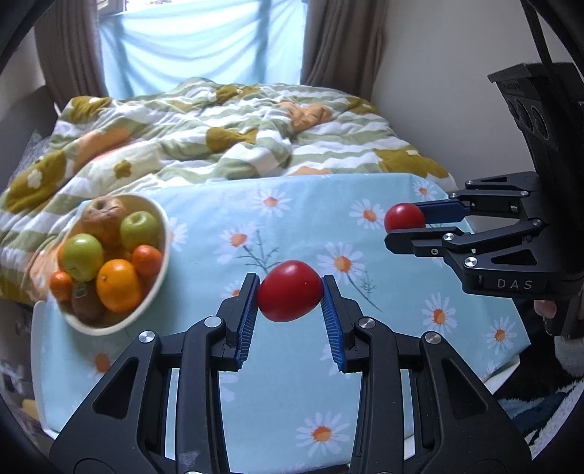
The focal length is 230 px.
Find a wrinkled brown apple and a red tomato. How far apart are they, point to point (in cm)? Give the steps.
Wrinkled brown apple: pixel (102, 218), depth ≈ 19.4 cm
Red tomato: pixel (291, 290), depth ≈ 10.3 cm
Gap across the image ≈ 22.2 cm
Depth gap = 19.4 - 10.3 = 9.1 cm
Straight-line distance = √(gap across the image² + depth gap²) = √(22.2² + 9.1²) = 24.0 cm
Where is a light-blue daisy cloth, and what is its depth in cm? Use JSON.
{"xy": [288, 407], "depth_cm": 16.2}
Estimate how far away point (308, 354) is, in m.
0.198
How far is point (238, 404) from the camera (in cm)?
15.8
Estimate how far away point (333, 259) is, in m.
0.269
